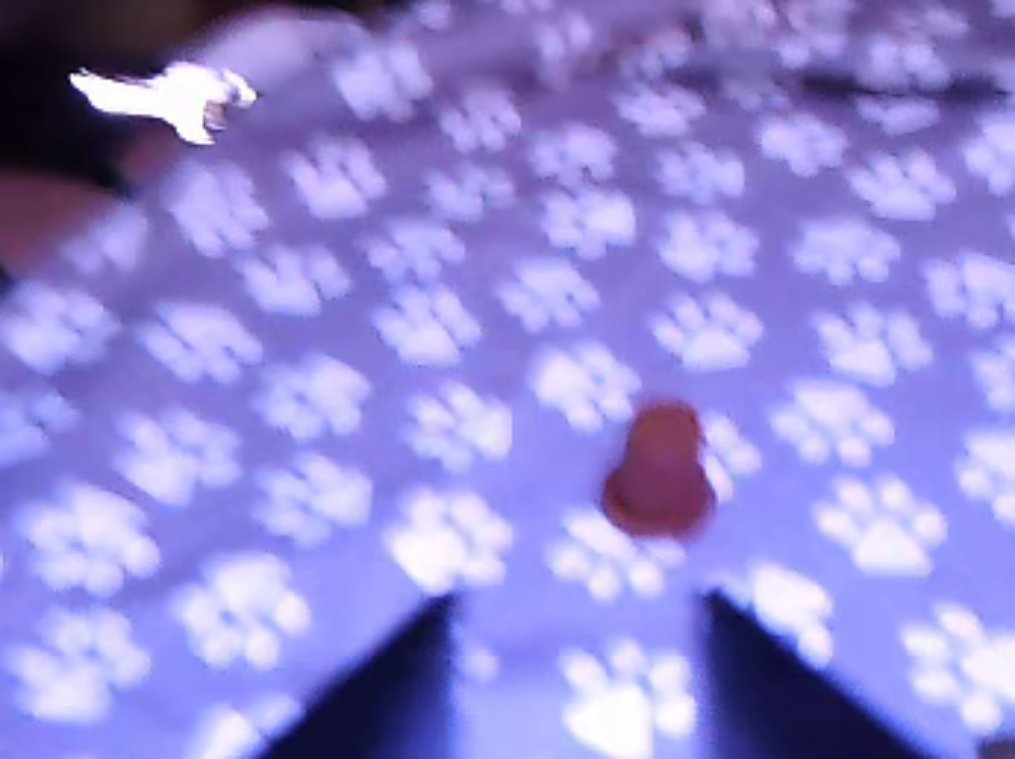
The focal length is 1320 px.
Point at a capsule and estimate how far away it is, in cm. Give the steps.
Location: (657, 463)
Edge pixels: (657, 401), (657, 536)
Span in the image = 536 − 401 = 135 px
Actual span ≈ 3.7 cm
Distance = focal length × actual span ÷ span in the image = 1320 × 3.7 ÷ 135 = 36.2 cm
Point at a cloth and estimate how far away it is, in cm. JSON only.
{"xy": [304, 383], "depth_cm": 40.9}
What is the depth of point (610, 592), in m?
0.346
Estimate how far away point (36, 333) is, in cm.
41.8
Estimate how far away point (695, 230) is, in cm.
45.4
